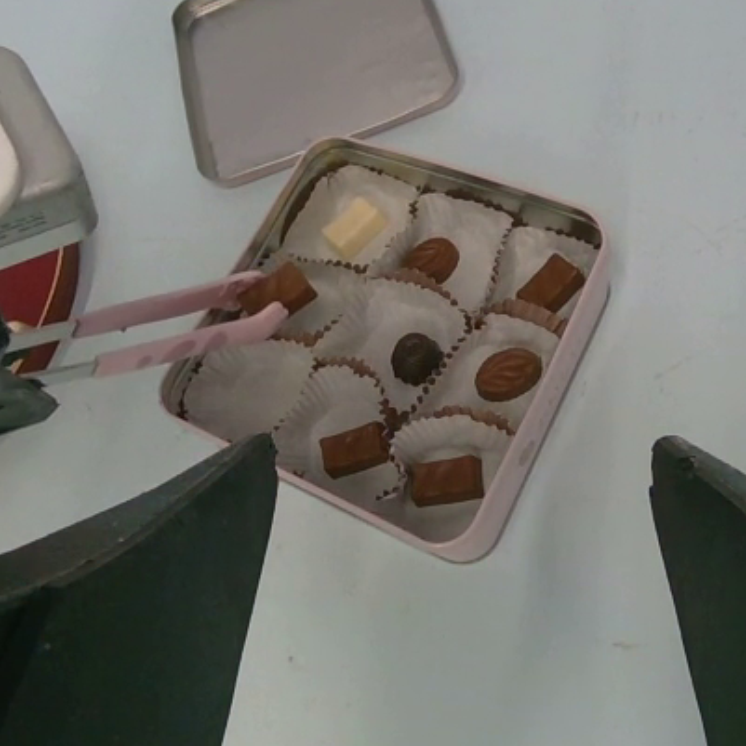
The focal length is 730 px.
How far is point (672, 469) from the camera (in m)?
0.134
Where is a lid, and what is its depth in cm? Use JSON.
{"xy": [319, 45], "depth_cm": 51.2}
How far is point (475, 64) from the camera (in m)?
0.478
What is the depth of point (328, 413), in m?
0.392
